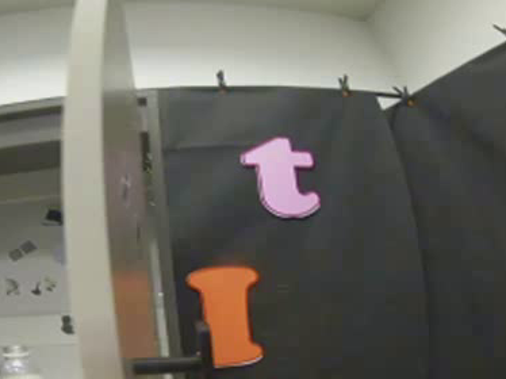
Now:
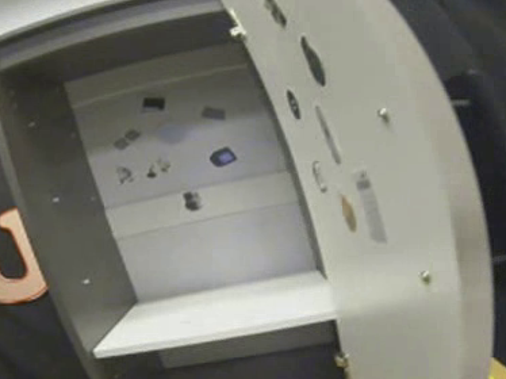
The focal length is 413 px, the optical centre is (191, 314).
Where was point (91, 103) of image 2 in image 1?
out of view
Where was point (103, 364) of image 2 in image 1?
out of view
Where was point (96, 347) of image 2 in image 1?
out of view
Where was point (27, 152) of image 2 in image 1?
out of view
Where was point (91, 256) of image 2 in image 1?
out of view
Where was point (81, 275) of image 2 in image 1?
out of view
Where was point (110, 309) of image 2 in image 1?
out of view
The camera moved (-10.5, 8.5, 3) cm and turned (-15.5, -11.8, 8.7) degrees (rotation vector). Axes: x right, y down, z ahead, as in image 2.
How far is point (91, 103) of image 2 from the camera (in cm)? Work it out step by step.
In image 1: out of view, so can't triangulate
Estimated depth ≈ 75.1 cm
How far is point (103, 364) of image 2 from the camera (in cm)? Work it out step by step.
In image 1: out of view, so can't triangulate
Estimated depth ≈ 66.1 cm
